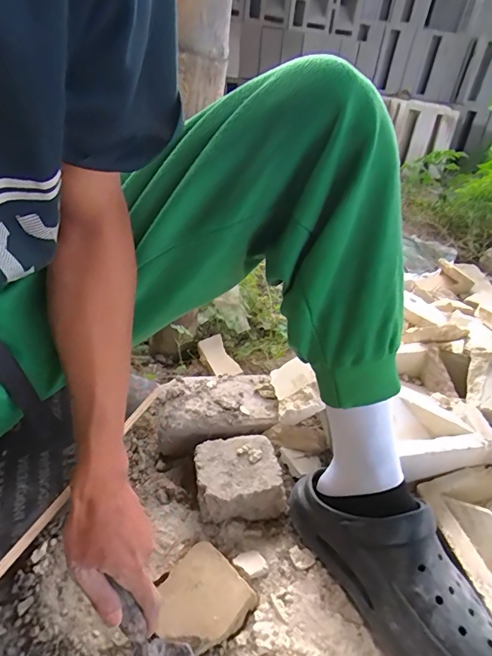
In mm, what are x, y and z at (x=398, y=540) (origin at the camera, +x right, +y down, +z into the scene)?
(155, 217, 439)

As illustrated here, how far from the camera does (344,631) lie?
453 millimetres

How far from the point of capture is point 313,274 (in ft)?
1.304

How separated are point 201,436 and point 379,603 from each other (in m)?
0.286

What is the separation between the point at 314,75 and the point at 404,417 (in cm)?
47.1

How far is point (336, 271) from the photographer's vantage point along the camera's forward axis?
39.5cm

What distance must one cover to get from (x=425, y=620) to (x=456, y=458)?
8.50 inches

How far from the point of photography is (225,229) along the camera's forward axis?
40.8 cm

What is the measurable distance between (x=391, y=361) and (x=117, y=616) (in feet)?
1.157

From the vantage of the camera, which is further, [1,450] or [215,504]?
[215,504]

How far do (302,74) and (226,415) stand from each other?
442 mm

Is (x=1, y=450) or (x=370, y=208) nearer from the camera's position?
(x=370, y=208)

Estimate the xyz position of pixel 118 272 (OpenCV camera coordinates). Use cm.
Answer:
(-10.8, -4.7, 36.2)

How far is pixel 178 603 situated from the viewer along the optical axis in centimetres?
45.6

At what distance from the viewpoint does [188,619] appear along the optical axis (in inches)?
17.51

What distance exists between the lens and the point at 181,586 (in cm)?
46.9

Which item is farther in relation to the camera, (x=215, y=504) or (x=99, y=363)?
(x=215, y=504)

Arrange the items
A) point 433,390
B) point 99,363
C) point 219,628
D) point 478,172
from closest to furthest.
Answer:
point 99,363
point 219,628
point 433,390
point 478,172

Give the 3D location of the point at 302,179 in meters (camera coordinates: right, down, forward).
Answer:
(0.048, -0.127, 0.359)

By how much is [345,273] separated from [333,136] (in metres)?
0.120

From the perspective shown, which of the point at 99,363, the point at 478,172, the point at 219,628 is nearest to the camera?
the point at 99,363

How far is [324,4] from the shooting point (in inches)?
66.94

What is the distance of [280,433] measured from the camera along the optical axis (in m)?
0.625
